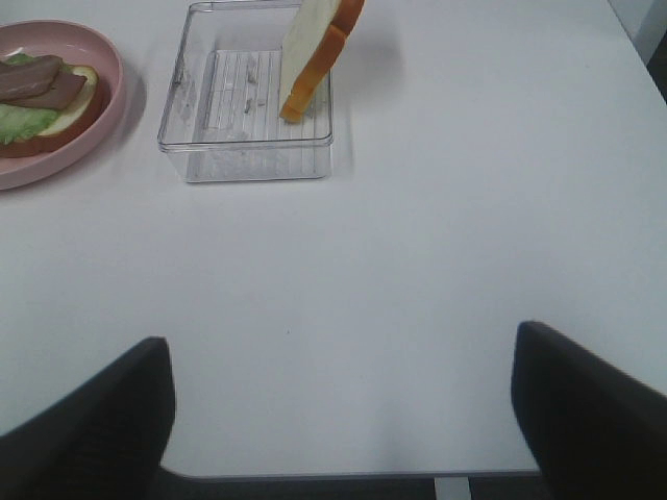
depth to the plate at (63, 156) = 0.42m
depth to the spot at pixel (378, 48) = 0.53m
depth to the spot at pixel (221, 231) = 0.40m
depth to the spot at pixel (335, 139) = 0.46m
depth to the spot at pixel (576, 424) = 0.09m
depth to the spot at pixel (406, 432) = 0.32m
